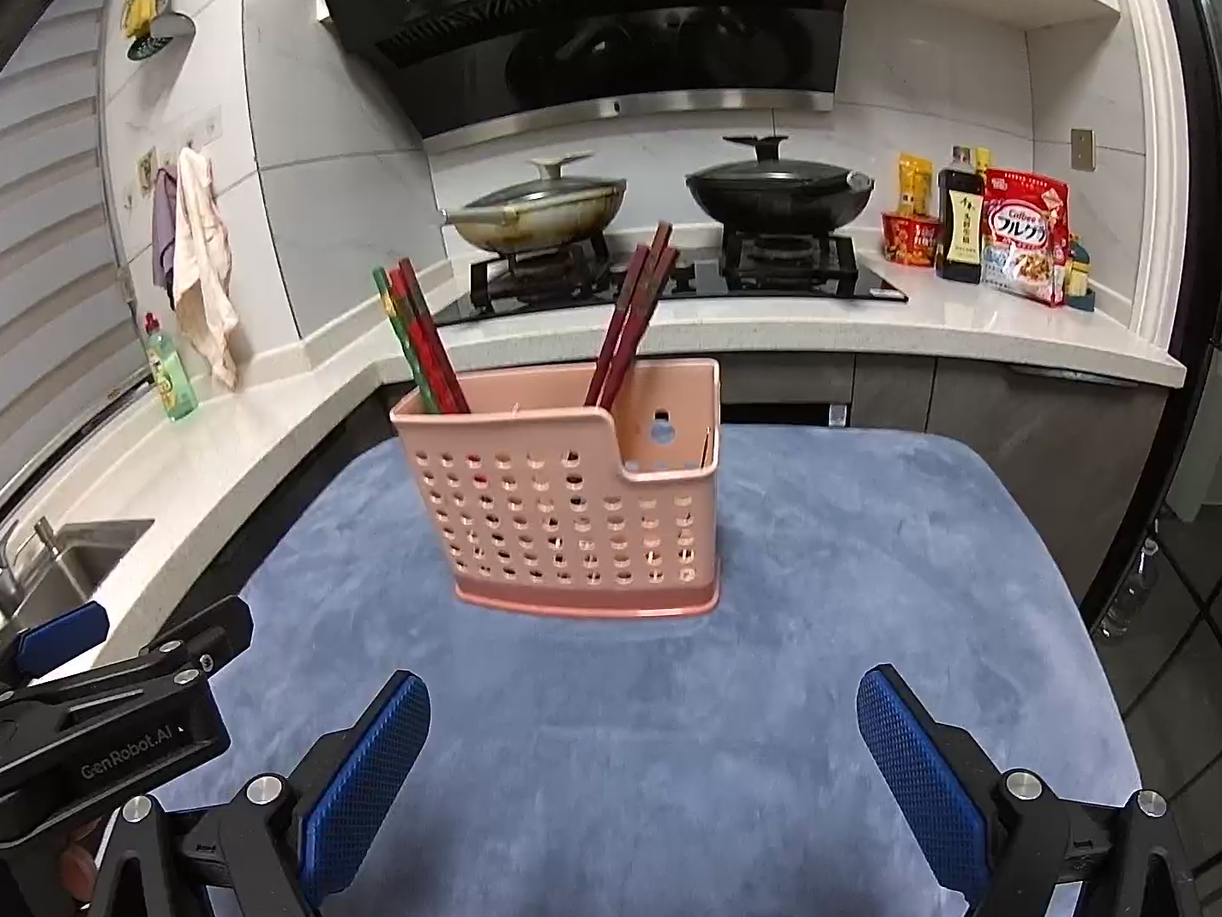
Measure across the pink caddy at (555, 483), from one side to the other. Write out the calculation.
Actual size ≈ 16.0 cm
Edge pixels: (554, 366), (557, 615)
Size in pixels = √((557 - 554)² + (615 - 366)²) = 249 px
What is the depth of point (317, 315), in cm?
70.6
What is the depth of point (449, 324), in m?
0.749
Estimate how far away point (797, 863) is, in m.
0.206
